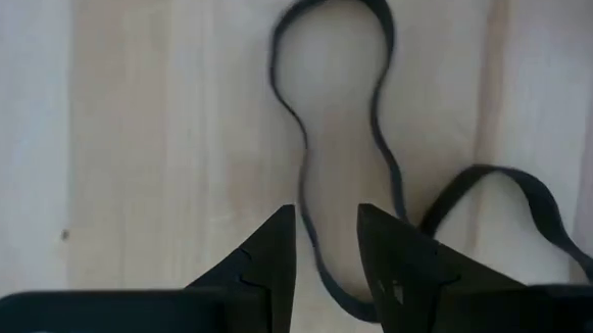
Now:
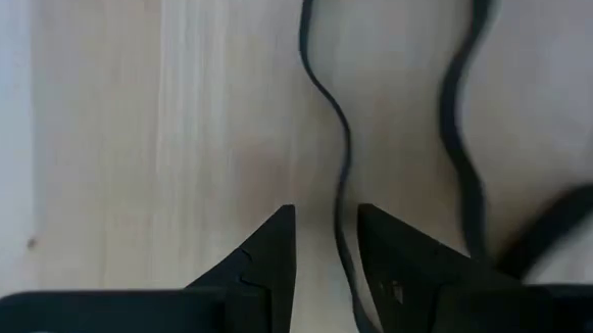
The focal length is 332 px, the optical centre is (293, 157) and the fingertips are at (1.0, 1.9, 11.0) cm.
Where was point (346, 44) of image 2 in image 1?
[303, 76]
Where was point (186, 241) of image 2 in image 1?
[190, 227]
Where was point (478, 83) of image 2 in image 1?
[393, 98]
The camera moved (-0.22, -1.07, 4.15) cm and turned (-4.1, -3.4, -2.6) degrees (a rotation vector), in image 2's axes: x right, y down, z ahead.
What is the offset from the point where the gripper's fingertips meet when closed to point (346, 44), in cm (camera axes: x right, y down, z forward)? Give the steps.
In image 1: (303, 76)
Lens distortion: small
With the camera's turn undone = (303, 76) rotated by (4.1, 3.4, 2.6) degrees = (327, 51)
Disparity in x = 327 − 346 = -19 px
Pixels from centre = 327 − 293 = 34 px
Depth = (focal length × move right − pixels from centre × move ahead) / disparity = (332 × (-0.22) − 34 × 4.15) / (-19) = (-73.04 − 141.1) / (-19) = -214.14 / (-19) = 11.3 cm
Right of the camera = (x − centre x) × depth / focal length = (346 − 293) × 11.3 / 332 = 1.8 cm
Down from the camera = (y − centre y) × depth / focal length = (44 − 157) × 11.3 / 332 = -3.8 cm
Offset = (right, down, depth) − fingertips = (1.8, -3.8, 11.3) − (1.0, 1.9, 11.0) = (0.8, -5.7, 0.3) cm
Between the fingers? no
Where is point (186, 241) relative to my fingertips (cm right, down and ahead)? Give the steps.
In image 1: (190, 227)
Lens distortion: small
With the camera's turn undone = (190, 227) rotated by (4.1, 3.4, 2.6) degrees = (210, 197)
Disparity in y = 197 − 241 = -44 px
Pixels from centre = 197 − 157 = 40 px
Depth = (focal length × move down − pixels from centre × move ahead) / disparity = (332 × (-1.07) − 40 × 4.15) / (-44) = (-355.24 − 166) / (-44) = -521.24 / (-44) = 11.8 cm
Right of the camera = (x − centre x) × depth / focal length = (186 − 293) × 11.8 / 332 = -3.8 cm
Down from the camera = (y − centre y) × depth / focal length = (241 − 157) × 11.8 / 332 = 3.0 cm
Offset = (right, down, depth) − fingertips = (-3.8, 3.0, 11.8) − (1.0, 1.9, 11.0) = (-4.8, 1.1, 0.8) cm
Between the fingers? maybe
